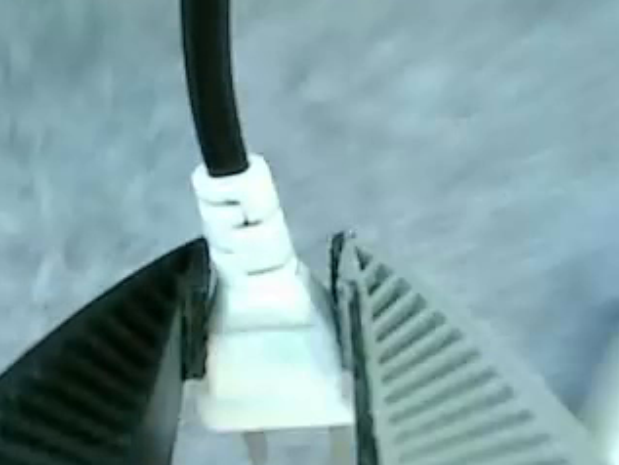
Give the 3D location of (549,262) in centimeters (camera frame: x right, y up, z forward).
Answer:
(4.7, -0.6, 17.4)

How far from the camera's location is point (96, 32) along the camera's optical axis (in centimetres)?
15.5

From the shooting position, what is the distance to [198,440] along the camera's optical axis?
19.1 centimetres

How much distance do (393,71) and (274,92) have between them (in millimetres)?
22

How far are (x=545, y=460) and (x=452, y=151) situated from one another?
85mm

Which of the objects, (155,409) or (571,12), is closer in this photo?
(155,409)

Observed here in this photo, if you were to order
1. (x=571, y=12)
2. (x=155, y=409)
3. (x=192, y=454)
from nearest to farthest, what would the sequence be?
(x=155, y=409) → (x=571, y=12) → (x=192, y=454)

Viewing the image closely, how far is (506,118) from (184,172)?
2.40 inches

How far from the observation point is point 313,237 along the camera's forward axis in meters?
0.172

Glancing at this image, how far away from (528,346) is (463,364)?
8.3cm

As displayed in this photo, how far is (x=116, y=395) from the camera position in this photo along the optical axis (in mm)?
99

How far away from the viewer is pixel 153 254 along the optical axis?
0.174m

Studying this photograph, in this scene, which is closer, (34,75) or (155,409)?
(155,409)

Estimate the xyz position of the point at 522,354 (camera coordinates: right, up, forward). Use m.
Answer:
(0.043, -0.024, 0.183)

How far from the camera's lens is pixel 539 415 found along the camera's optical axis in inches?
3.72

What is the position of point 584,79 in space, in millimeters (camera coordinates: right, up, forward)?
(49, 28, 159)

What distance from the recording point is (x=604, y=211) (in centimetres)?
17.0

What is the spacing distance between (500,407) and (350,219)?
7.8 centimetres

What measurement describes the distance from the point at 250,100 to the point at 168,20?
0.82 inches

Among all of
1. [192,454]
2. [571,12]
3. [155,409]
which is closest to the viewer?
[155,409]

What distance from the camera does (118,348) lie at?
0.346ft

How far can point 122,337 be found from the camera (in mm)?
107
